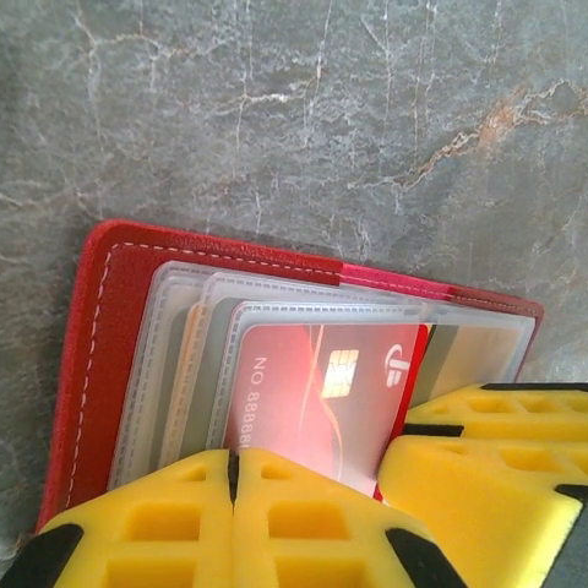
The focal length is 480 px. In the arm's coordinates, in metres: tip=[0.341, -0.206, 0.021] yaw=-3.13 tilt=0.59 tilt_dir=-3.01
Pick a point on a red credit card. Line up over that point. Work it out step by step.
Red credit card: pixel (322, 391)
Where the gripper would land: (200, 440)
Error right in the picture ≈ 0.025 m
Error up in the picture ≈ 0.009 m
Picture right, in the arm's axes = (cos(yaw), sin(yaw)) = (cos(-3.13), sin(-3.13)) = (-1.000, -0.012)
Picture up, in the arm's axes = (-sin(yaw), cos(yaw)) = (0.012, -1.000)
Move = error right × picture right + error up × picture up = 0.025 × (-1.000, -0.012) + 0.009 × (0.012, -1.000) = (-0.025, -0.009) m
Target = tip + move = (0.341, -0.206) + (-0.025, -0.009) = (0.316, -0.215) m
Length of the move = √((-0.025)² + (-0.009)²) = 0.027 m
Already lined up (within 0.02 m)? 0.027 ≥ 0.02, so no
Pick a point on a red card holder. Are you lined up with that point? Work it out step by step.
Red card holder: pixel (124, 251)
Where the gripper would land: (200, 440)
Error right in the picture ≈ -0.014 m
Error up in the picture ≈ 0.045 m
Picture right, in the arm's axes = (cos(yaw), sin(yaw)) = (cos(-3.13), sin(-3.13)) = (-1.000, -0.012)
Picture up, in the arm's axes = (-sin(yaw), cos(yaw)) = (0.012, -1.000)
Move = error right × picture right + error up × picture up = -0.014 × (-1.000, -0.012) + 0.045 × (0.012, -1.000) = (0.015, -0.045) m
Target = tip + move = (0.341, -0.206) + (0.015, -0.045) = (0.356, -0.251) m
Length of the move = √(0.015² + (-0.045)²) = 0.047 m
Lined up (within 0.02 m)? 0.047 ≥ 0.02, so no
